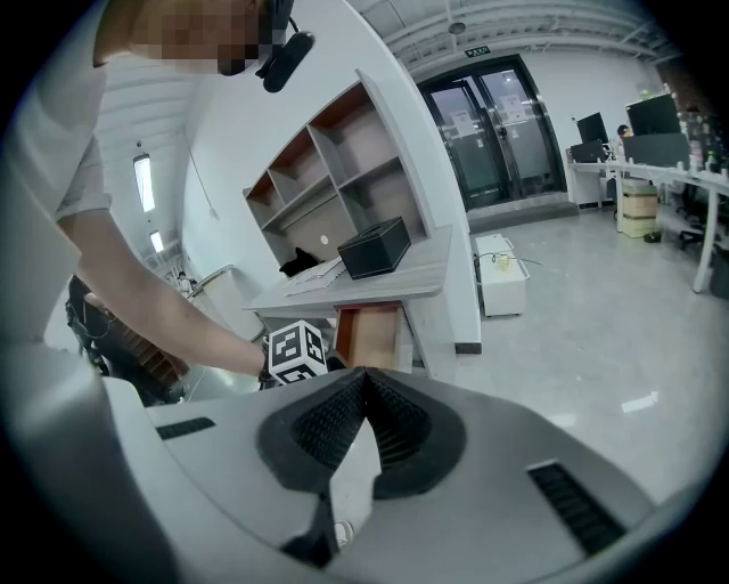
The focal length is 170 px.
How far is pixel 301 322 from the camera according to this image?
9.86 inches

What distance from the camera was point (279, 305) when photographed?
56.7 cm

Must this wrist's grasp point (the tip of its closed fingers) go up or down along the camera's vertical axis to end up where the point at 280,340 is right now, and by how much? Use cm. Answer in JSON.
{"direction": "down", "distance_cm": 3.3}

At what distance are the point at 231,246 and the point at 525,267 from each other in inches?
102.48

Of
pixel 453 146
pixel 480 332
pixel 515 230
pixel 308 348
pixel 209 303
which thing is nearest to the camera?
pixel 308 348

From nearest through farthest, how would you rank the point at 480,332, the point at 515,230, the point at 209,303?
the point at 480,332 → the point at 209,303 → the point at 515,230

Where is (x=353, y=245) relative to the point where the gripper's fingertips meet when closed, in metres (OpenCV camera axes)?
(-0.027, -0.144, 0.298)

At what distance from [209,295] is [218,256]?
88.5 centimetres

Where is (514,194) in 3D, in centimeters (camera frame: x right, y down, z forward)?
(254.4, -155.2, 224.4)

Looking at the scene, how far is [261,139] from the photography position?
72.0cm

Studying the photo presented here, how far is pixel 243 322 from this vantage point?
4.941ft

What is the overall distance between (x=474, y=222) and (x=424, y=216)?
2.86 metres

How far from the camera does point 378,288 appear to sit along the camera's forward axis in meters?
0.36

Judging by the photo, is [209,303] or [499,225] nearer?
[209,303]

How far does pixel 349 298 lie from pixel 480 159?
11.272ft

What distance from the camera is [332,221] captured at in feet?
2.74

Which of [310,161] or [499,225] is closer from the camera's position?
[310,161]

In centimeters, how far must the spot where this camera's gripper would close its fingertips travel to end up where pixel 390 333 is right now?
34.0

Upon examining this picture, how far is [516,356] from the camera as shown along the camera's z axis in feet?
2.33

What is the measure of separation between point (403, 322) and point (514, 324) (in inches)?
39.21

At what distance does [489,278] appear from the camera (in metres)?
0.94

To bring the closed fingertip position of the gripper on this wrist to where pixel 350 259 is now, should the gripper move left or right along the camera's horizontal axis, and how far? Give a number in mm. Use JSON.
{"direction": "left", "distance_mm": 37}

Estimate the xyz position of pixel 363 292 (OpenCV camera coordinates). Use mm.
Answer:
(-8, 19, 373)

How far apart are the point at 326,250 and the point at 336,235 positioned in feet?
0.42

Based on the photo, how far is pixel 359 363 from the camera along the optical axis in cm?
45.8

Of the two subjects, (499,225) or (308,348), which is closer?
(308,348)

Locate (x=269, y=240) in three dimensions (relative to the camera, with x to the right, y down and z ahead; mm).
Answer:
(-607, -270, 959)
